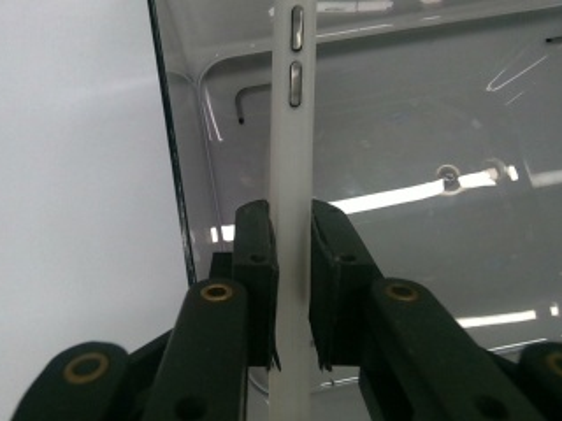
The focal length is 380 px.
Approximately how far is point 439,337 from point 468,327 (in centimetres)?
13.5

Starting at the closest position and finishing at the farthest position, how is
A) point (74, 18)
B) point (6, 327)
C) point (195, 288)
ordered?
point (195, 288), point (6, 327), point (74, 18)

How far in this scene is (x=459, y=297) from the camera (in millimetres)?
182

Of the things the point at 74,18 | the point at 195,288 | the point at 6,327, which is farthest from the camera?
the point at 74,18

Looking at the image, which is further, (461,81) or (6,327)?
(461,81)

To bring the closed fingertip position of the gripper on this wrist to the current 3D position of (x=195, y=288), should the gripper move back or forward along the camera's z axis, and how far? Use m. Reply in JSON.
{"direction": "back", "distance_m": 0.041}

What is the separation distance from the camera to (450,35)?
20.7 cm

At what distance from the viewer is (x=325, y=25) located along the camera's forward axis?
20.1 centimetres

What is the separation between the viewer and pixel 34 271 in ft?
0.550

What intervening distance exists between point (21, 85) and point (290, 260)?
18.0 centimetres

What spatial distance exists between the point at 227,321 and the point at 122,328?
126 millimetres

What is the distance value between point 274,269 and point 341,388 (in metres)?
0.117

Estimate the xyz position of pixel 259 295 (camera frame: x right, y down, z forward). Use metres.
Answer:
(-0.005, 0.017, 0.078)

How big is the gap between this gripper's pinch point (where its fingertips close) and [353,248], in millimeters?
35

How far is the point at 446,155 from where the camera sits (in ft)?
0.638

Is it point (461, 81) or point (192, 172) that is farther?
point (461, 81)

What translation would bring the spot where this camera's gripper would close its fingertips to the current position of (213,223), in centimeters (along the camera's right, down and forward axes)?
(-3.2, -0.1, 6.5)

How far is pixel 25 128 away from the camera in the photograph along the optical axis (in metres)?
0.180

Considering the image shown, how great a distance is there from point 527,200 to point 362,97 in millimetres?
94

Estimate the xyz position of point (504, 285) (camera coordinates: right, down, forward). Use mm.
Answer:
(103, 35, 185)

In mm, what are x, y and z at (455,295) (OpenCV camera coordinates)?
(80, 39, 182)

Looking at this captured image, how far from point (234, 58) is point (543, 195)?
16.7 cm

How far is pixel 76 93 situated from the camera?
186mm

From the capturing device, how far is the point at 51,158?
178mm

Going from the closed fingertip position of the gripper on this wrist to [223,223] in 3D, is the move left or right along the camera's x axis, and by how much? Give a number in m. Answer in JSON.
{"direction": "left", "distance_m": 0.027}

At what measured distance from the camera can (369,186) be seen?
0.188 metres

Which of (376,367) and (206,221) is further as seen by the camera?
(206,221)
